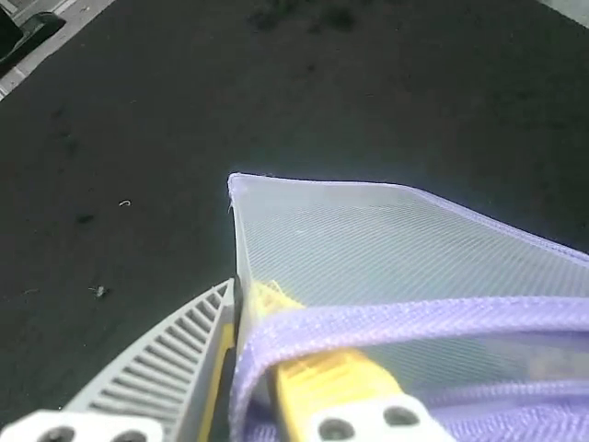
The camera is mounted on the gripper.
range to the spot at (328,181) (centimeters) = 26.6
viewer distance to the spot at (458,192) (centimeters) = 27.9
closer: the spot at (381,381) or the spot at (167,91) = spot at (381,381)
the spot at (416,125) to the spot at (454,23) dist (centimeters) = 9.0
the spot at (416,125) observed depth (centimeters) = 29.3
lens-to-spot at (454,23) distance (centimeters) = 31.4
